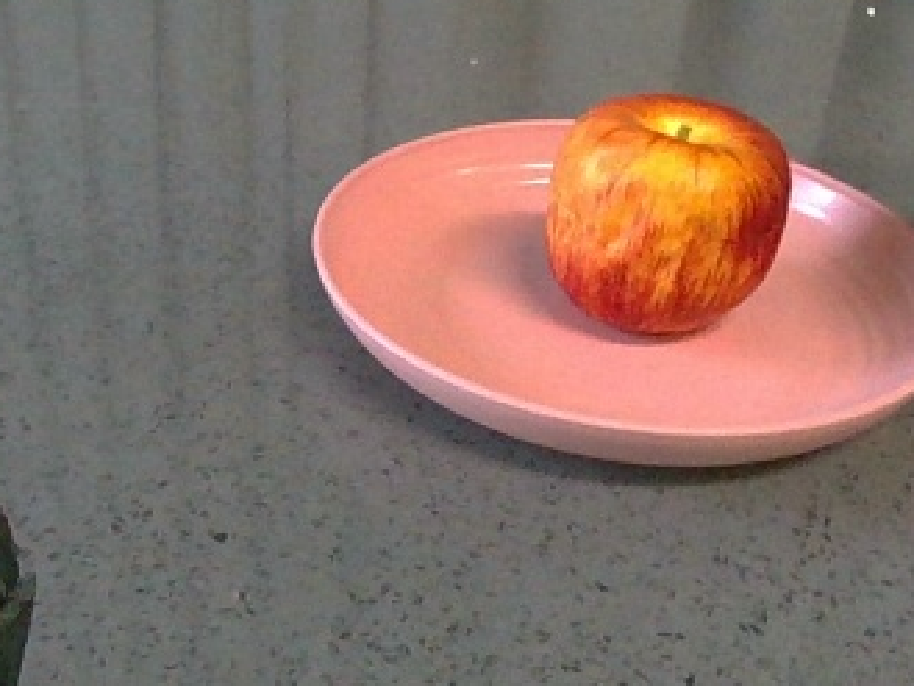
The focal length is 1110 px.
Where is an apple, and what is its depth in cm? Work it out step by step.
Pixel: (670, 184)
Edge pixels: (649, 335), (683, 98)
Apparent span = √((683 − 649)² + (335 − 98)²) = 239 px
Actual span ≈ 7.0 cm
Depth = focal length × actual span ÷ apparent span = 1110 × 7.0 ÷ 239 = 32.5 cm
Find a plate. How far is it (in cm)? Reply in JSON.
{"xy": [429, 240], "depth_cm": 38.2}
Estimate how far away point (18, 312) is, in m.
0.356
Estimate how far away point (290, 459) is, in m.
0.292
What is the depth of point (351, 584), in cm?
25.3
